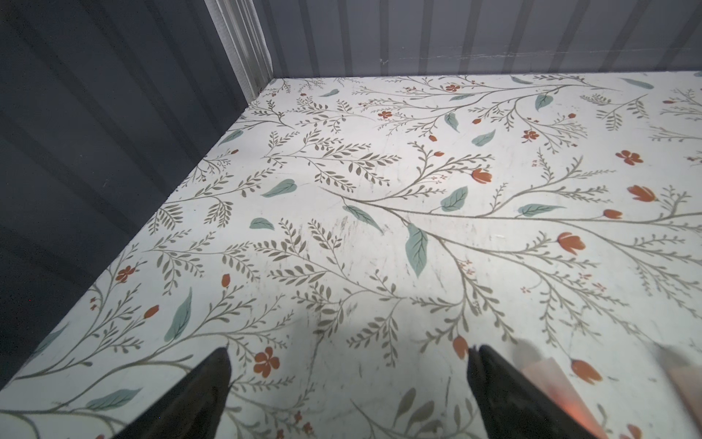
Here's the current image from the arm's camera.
left or right for the translucent pink pen cap @ (x=547, y=375)

Right.

In the wrist camera, up or down from the end effector centerline, how far is the translucent pink pen cap @ (x=547, y=375)? In centimeters, please.

Down 3.0 centimetres.

How far must you still advance to be level with the translucent pink pen cap @ (x=547, y=375)? In centimeters, please.

1.3 centimetres.

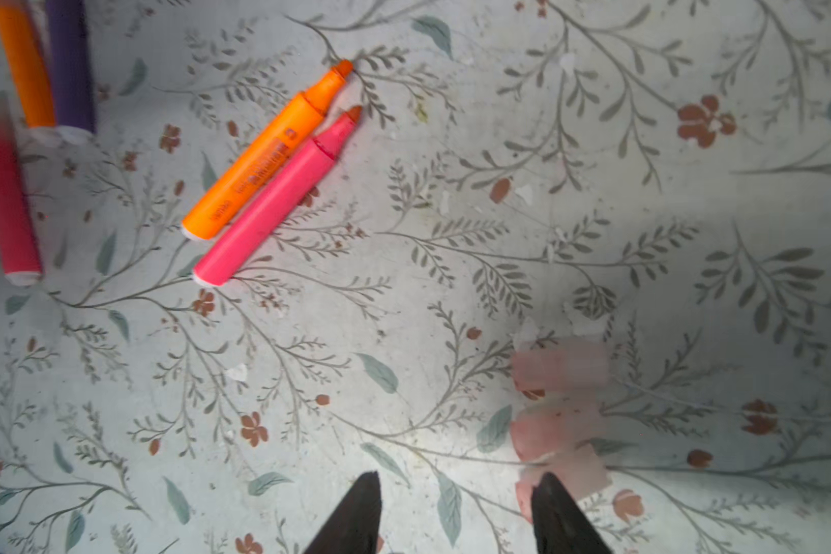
left or right for the uncapped orange pen @ (x=263, y=158)

Left.

In the wrist camera, up or down from the end effector centerline, how far is the uncapped orange pen @ (x=263, y=158)? In centimeters, please.

Up 6.9 centimetres.

How far must you still advance to be level with the uncapped orange pen @ (x=263, y=158)? In centimeters, please.

12.5 centimetres.

